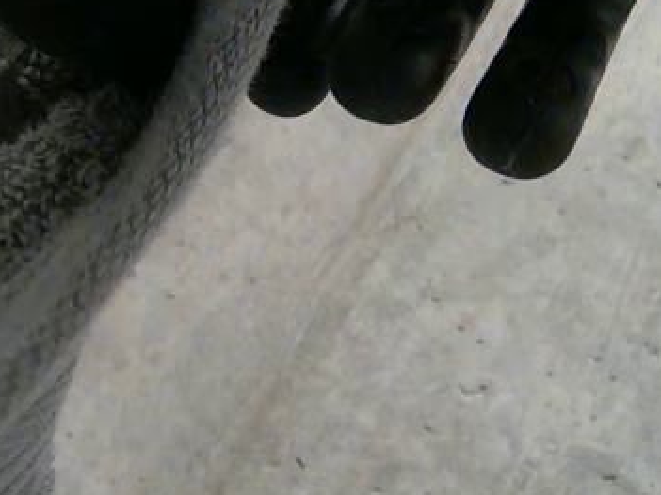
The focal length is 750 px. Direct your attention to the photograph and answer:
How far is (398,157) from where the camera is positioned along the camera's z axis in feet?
2.624

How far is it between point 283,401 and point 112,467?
0.181 metres

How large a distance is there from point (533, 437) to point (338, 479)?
0.180m

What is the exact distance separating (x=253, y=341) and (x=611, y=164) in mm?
405

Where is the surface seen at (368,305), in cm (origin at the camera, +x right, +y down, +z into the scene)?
(3.7, 5.7, 75.3)

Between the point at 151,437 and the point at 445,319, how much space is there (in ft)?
1.019

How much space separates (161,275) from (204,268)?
0.049 meters

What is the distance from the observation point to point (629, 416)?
68.4cm

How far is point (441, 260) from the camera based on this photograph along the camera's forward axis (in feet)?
2.485

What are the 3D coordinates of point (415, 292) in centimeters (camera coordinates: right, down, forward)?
(8.3, 4.3, 75.0)

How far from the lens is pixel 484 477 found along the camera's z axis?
684 mm

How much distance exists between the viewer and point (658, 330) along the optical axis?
706 mm

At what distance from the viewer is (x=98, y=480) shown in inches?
28.91

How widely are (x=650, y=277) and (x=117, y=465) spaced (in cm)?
54.4

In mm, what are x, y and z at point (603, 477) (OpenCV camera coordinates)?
(234, 196, 671)

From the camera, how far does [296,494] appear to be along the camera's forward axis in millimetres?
703

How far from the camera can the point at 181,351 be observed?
0.766 m

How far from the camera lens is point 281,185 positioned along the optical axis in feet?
2.654
